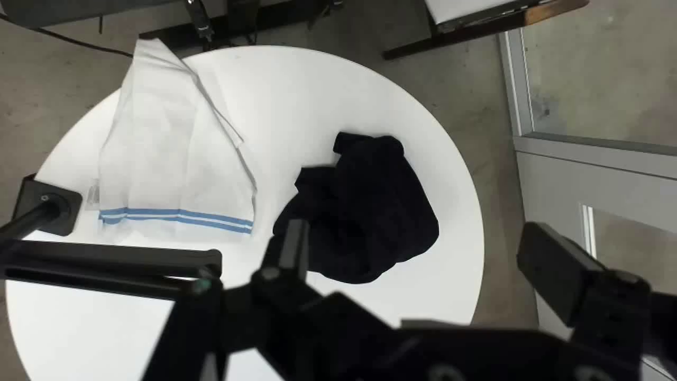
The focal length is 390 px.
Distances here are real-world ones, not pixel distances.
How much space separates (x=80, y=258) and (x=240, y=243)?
29.4 cm

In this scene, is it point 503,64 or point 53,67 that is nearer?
point 53,67

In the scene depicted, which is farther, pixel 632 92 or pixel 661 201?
pixel 632 92

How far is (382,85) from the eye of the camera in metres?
0.70

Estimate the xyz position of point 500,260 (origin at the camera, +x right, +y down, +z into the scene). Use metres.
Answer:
(0.722, 0.310, 1.734)

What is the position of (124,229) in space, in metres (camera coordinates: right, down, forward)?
(-0.346, 0.064, 0.628)

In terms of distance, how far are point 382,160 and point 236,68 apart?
0.28 metres

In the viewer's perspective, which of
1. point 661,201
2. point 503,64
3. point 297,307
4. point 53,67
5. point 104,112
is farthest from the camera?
point 503,64

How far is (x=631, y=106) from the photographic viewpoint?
1640 mm

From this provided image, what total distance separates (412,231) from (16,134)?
4.558 feet

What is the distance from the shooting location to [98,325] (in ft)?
2.29

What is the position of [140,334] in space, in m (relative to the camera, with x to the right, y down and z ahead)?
(-0.364, 0.265, 0.718)

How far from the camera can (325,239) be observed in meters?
0.66

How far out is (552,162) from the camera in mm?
1400

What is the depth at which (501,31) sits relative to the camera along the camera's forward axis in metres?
0.98

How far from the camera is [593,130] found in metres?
1.62

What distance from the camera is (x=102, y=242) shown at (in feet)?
2.18

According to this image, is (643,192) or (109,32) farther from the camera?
(109,32)

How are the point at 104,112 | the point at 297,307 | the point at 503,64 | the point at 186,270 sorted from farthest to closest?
the point at 503,64 → the point at 104,112 → the point at 186,270 → the point at 297,307

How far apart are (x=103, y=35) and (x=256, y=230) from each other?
1.03 metres

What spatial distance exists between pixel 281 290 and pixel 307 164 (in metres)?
0.60

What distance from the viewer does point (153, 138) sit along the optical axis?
0.60 meters

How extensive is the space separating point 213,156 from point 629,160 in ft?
3.63
